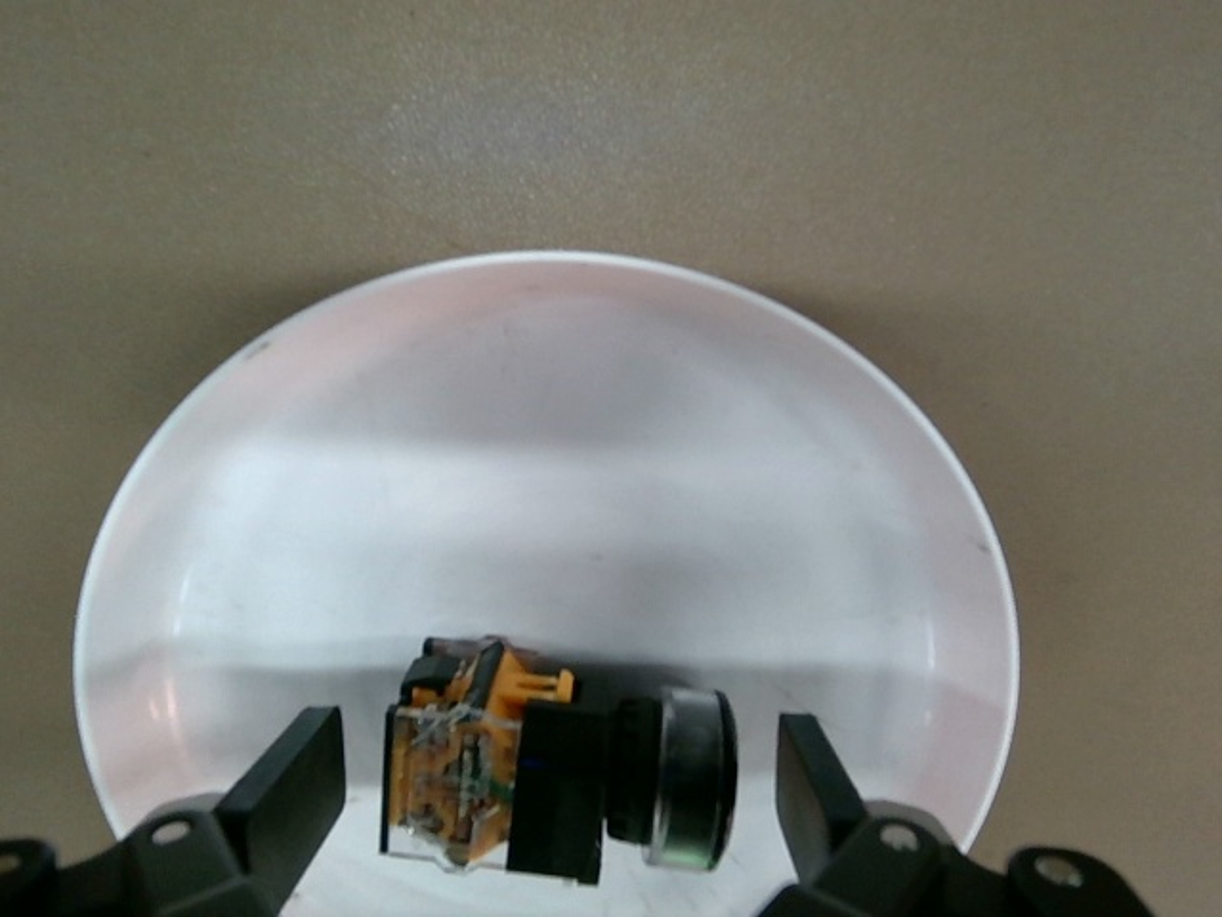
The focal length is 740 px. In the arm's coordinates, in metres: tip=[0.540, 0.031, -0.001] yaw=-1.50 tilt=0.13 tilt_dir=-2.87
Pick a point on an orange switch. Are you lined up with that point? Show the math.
Orange switch: at (485, 772)
Going straight down, the gripper lands at: (567, 730)
Error right in the picture ≈ -0.014 m
Error up in the picture ≈ 0.009 m (measured parallel to the ground, though from here the point appears below the landing spot)
Picture right, in the arm's axes = (cos(yaw), sin(yaw)) = (cos(-1.50), sin(-1.50)) = (0.071, -0.997)
Picture up, in the arm's axes = (-sin(yaw), cos(yaw)) = (0.997, 0.071)
Move = error right · picture right + error up · picture up = -0.014 · (0.071, -0.997) + 0.009 · (0.997, 0.071) = (0.008, 0.015) m
Target = tip + move = (0.540, 0.031) + (0.008, 0.015) = (0.548, 0.046) m
Length of the move = √(0.008² + 0.015²) = 0.017 m
Lined up (within 0.02 m)? 0.017 < 0.02, so yes
